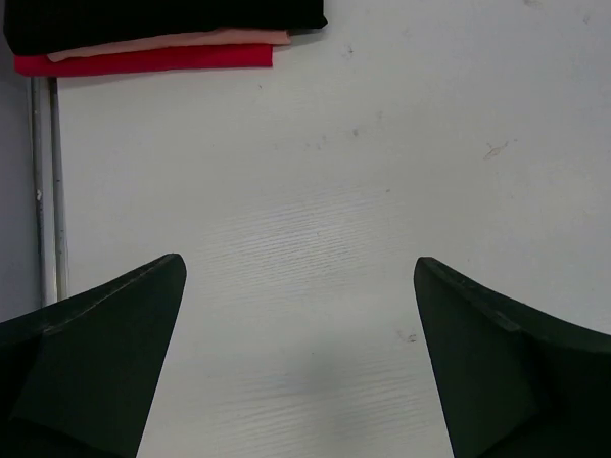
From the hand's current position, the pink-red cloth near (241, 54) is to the left.
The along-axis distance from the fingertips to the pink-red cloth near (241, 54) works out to 27.8 cm.
